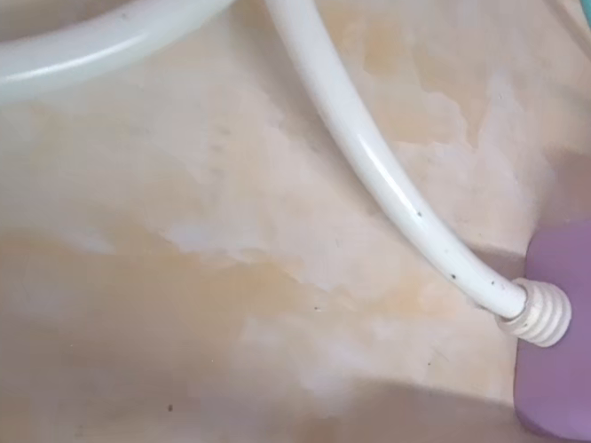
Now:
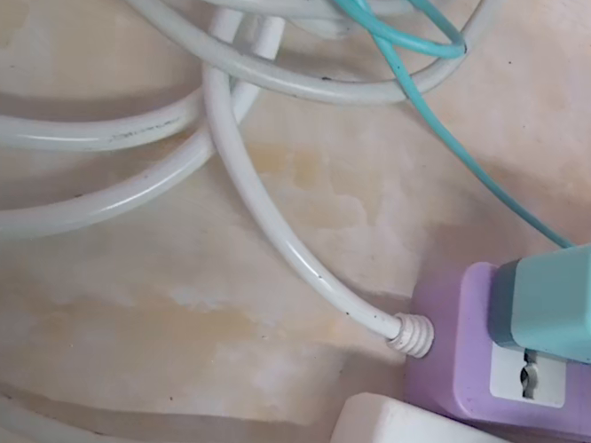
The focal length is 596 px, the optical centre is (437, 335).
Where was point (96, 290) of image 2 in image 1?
[39, 222]
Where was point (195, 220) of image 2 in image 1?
[211, 114]
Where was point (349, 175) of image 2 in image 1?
[443, 63]
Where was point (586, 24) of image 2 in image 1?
out of view
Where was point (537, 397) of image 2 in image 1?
out of view
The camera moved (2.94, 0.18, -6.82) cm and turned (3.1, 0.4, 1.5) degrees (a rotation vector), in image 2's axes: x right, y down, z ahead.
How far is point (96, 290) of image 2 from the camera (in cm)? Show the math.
In image 1: (39, 222)
Lens distortion: small, but non-square pixels can throw off triangulation
Estimated depth ≈ 16.1 cm
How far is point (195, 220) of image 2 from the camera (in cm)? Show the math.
In image 1: (211, 114)
Lens distortion: small, but non-square pixels can throw off triangulation
Estimated depth ≈ 17.7 cm
